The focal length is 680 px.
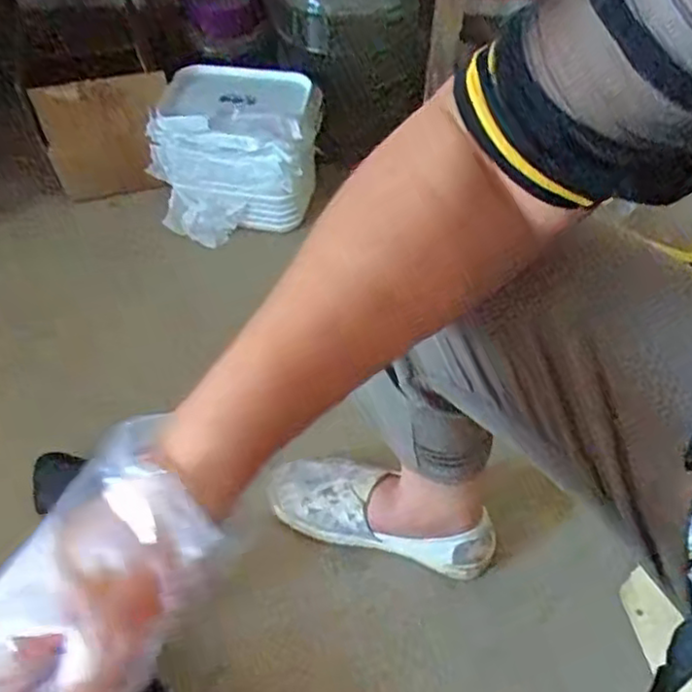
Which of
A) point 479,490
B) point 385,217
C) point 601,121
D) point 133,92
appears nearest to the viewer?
point 601,121

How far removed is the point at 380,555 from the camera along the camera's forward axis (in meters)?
0.719

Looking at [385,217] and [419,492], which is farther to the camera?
[419,492]

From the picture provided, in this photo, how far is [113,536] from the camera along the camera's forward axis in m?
0.248

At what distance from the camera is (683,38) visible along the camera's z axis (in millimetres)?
231

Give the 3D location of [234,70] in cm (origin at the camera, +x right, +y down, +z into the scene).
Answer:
(-15.6, -38.6, 95.5)

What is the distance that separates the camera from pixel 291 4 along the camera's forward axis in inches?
33.77

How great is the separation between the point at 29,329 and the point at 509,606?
2.582 ft

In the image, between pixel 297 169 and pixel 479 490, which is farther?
pixel 297 169

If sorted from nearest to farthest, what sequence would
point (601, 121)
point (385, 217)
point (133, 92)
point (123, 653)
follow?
point (123, 653)
point (601, 121)
point (385, 217)
point (133, 92)

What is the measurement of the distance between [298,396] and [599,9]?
0.189 m

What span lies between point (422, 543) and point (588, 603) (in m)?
0.178

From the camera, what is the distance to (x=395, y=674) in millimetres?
665

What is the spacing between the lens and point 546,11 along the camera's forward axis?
26.4cm

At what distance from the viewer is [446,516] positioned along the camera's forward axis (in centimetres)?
65.4

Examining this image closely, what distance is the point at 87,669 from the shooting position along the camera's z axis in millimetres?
236

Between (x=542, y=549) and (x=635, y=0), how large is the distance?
58.6 cm

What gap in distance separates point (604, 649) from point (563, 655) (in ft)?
0.133

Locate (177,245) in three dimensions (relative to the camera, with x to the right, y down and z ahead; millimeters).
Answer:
(-250, -149, 1009)

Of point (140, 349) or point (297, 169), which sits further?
point (140, 349)

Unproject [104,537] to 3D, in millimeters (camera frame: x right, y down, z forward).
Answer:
(-88, 70, 248)

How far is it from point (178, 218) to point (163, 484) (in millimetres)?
772

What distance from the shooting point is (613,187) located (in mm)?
289
